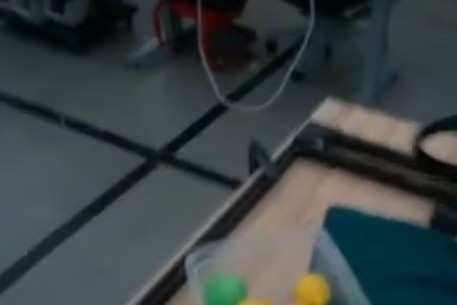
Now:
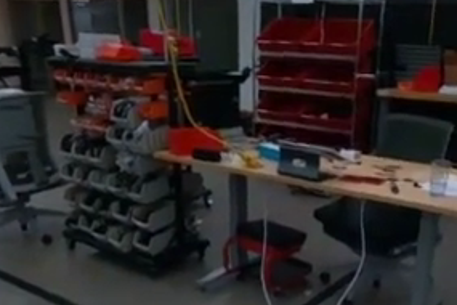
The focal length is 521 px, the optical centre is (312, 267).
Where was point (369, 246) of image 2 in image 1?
[319, 7]
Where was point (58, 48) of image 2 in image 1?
out of view
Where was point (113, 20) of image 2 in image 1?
out of view
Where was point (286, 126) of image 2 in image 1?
out of view
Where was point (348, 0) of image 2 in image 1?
out of view
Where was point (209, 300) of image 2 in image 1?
[144, 79]
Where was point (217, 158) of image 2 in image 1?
out of view
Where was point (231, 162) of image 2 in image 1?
out of view
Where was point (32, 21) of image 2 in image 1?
out of view
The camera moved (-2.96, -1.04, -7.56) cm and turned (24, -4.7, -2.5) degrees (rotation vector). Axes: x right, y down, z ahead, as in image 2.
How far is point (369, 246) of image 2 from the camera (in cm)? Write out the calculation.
Match in image 1: (319, 7)
Lens distortion: small
Without the rotation = (319, 7) rotated by (-24, 4.7, 2.5) degrees = (365, 245)
Shift in x = 365 − 369 = -4 px, too small to triangulate
Depth ≈ 320.0 cm
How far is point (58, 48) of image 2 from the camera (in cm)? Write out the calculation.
Match in image 1: out of view, so can't triangulate
Depth ≈ 346.1 cm
